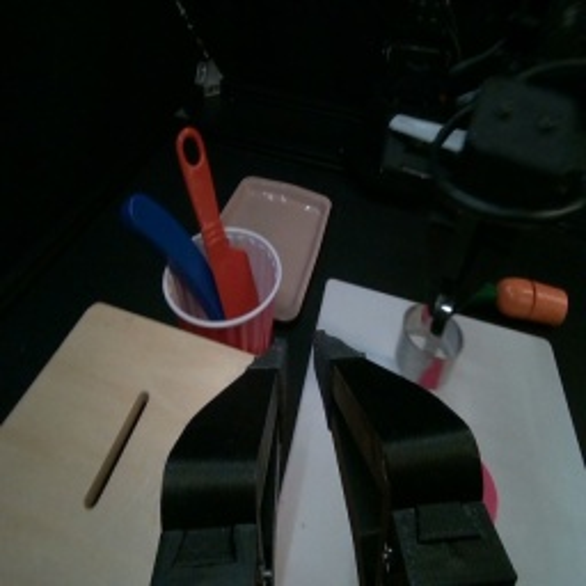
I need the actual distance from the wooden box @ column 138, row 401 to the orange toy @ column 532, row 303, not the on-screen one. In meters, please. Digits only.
0.422

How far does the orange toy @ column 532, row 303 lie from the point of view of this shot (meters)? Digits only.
0.412

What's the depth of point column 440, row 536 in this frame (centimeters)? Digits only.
6.7

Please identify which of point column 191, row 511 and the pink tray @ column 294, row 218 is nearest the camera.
point column 191, row 511

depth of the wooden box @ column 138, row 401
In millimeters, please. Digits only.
222

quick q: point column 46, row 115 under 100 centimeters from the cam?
yep

